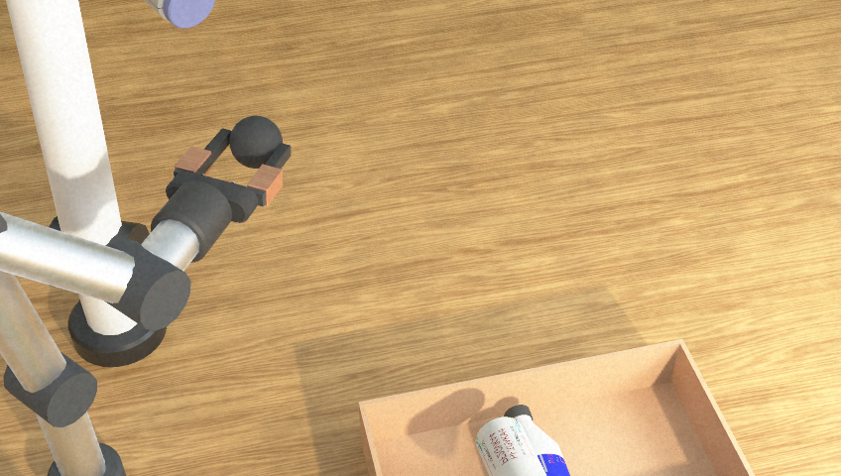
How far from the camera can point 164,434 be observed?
1.288 m

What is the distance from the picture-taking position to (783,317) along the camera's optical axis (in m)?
1.410

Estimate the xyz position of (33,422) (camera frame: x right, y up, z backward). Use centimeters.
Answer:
(-44.9, -21.5, -130.0)

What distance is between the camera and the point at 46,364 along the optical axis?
105.3 centimetres

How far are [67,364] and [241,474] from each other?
0.256 metres

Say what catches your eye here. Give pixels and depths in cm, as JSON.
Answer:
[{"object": "ball", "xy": [254, 141], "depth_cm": 117.8}]

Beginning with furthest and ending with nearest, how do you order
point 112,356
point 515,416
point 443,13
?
point 443,13, point 112,356, point 515,416

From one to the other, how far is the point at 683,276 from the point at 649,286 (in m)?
0.051

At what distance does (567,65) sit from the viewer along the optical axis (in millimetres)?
1790

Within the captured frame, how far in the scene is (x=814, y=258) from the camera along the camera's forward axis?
1.484m

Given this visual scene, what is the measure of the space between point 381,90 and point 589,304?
526mm

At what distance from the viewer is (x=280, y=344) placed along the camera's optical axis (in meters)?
1.383

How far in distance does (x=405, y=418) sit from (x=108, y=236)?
39.0 centimetres

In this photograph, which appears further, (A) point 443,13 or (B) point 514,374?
(A) point 443,13

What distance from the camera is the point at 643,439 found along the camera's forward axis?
1277 mm

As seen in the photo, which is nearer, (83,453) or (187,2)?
(83,453)

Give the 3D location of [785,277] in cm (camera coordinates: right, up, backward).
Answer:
(47.6, -5.1, -146.0)

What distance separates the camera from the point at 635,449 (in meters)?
1.267
